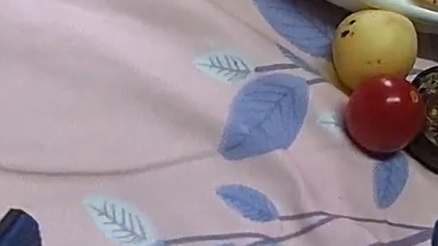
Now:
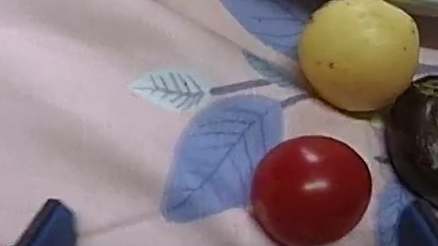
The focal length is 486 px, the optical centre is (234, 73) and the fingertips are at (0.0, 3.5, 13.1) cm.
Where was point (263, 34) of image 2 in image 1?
[289, 36]
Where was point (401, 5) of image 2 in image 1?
[406, 17]
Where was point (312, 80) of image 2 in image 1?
[336, 66]
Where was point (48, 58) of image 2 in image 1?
[128, 37]
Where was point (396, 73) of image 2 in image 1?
[394, 65]
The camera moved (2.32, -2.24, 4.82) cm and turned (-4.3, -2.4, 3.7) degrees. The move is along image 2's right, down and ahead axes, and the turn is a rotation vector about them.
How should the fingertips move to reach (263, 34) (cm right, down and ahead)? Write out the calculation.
In image 1: (289, 36)
Lens distortion: small
Without the rotation = (289, 36) rotated by (4.3, 2.4, -3.7) degrees = (307, -5)
Disparity in x = 307 - 263 = 44 px
Pixels from centre = 307 - 234 = 73 px
Depth = (focal length * move right - pixels from centre * move ahead) / disparity = (486 * 2.32 - 73 * 4.82) / 44 = (1127.52 - 351.86) / 44 = 775.66 / 44 = 17.6 cm
Right of the camera = (x - centre x) * depth / focal length = (263 - 234) * 17.6 / 486 = 1.1 cm
Down from the camera = (y - centre y) * depth / focal length = (34 - 73) * 17.6 / 486 = -1.4 cm
Offset = (right, down, depth) - fingertips = (1.1, -1.4, 17.6) - (0.0, 3.5, 13.1) = (1.1, -4.9, 4.5) cm
Between the fingers? no
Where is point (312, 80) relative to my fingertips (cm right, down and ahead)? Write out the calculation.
In image 1: (336, 66)
Lens distortion: small
Without the rotation = (336, 66) rotated by (4.3, 2.4, -3.7) degrees = (356, 22)
Disparity in y = 22 - 80 = -58 px
Pixels from centre = 22 - 73 = -51 px
Depth = (focal length * move down - pixels from centre * move ahead) / disparity = (486 * (-2.24) - (-51) * 4.82) / (-58) = (-1088.64 - (-245.82)) / (-58) = -842.82 / (-58) = 14.5 cm
Right of the camera = (x - centre x) * depth / focal length = (312 - 234) * 14.5 / 486 = 2.3 cm
Down from the camera = (y - centre y) * depth / focal length = (80 - 73) * 14.5 / 486 = 0.2 cm
Offset = (right, down, depth) - fingertips = (2.3, 0.2, 14.5) - (0.0, 3.5, 13.1) = (2.3, -3.3, 1.4) cm
Between the fingers? no
